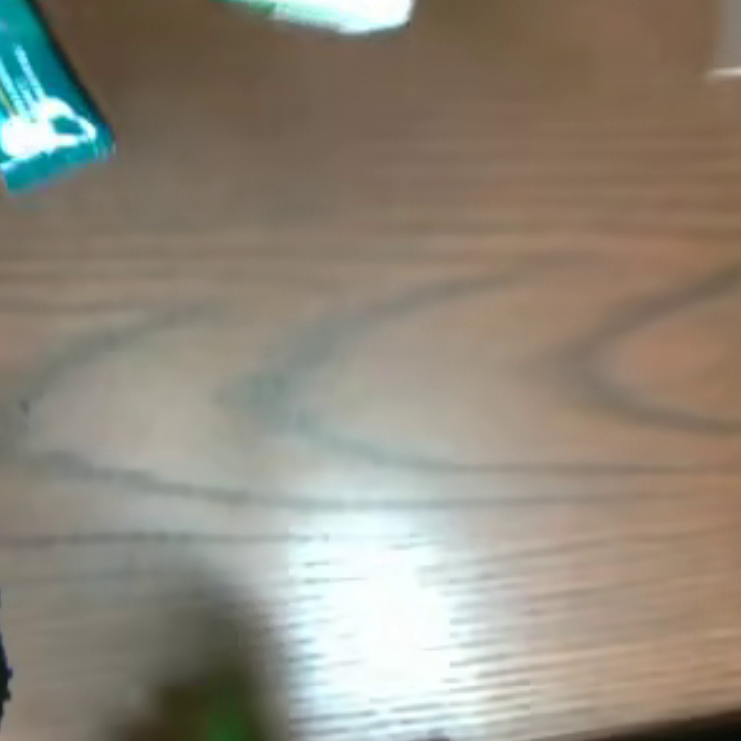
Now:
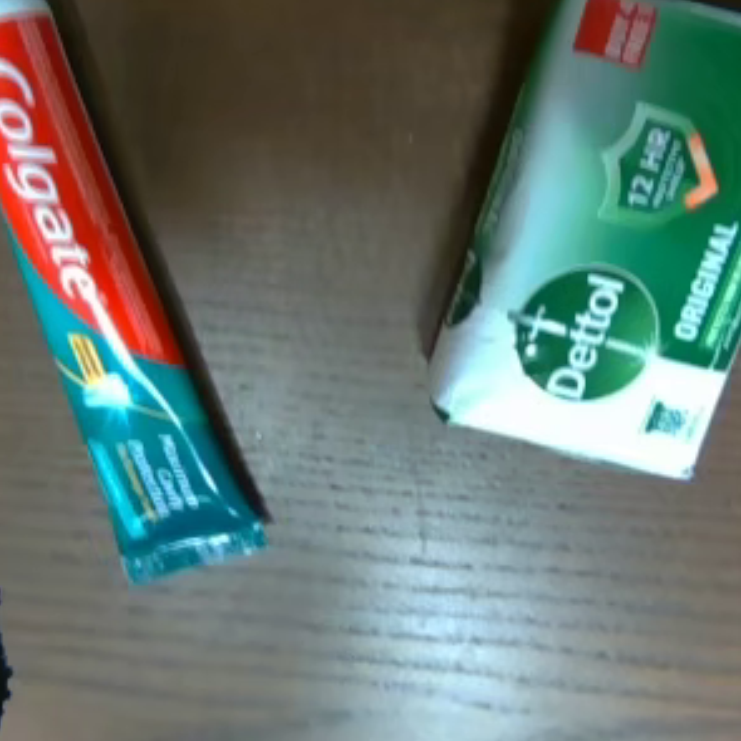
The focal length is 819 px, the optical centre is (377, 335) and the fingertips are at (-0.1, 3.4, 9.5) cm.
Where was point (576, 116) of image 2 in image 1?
out of view
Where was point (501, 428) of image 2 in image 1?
out of view
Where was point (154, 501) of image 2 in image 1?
[17, 108]
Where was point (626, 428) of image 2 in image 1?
out of view
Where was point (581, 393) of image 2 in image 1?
out of view
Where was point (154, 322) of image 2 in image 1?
out of view
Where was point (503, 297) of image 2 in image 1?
out of view
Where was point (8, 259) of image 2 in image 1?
out of view
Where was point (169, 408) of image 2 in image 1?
[15, 21]
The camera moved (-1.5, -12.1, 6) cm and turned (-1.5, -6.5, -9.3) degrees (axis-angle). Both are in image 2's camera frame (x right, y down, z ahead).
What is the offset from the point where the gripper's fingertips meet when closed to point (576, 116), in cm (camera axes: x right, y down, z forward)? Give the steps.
In image 1: out of view, so can't triangulate
Depth by eye ≈ 14.4 cm
Right of the camera = (x − centre x) × depth / focal length = (576 − 377) × 14.4 / 819 = 3.5 cm
Down from the camera = (y − centre y) × depth / focal length = (116 − 335) × 14.4 / 819 = -3.9 cm
Offset = (right, down, depth) − fingertips = (3.5, -3.9, 14.4) − (-0.1, 3.4, 9.5) = (3.6, -7.3, 4.9) cm
Is that point where the fingertips would close? no
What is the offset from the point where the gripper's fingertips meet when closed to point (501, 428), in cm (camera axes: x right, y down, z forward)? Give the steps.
In image 1: out of view, so can't triangulate
Depth by eye ≈ 16.1 cm
Right of the camera = (x − centre x) × depth / focal length = (501 − 377) × 16.1 / 819 = 2.4 cm
Down from the camera = (y − centre y) × depth / focal length = (428 − 335) × 16.1 / 819 = 1.8 cm
Offset = (right, down, depth) − fingertips = (2.4, 1.8, 16.1) − (-0.1, 3.4, 9.5) = (2.5, -1.6, 6.6) cm
Is that point where the fingertips would close? no
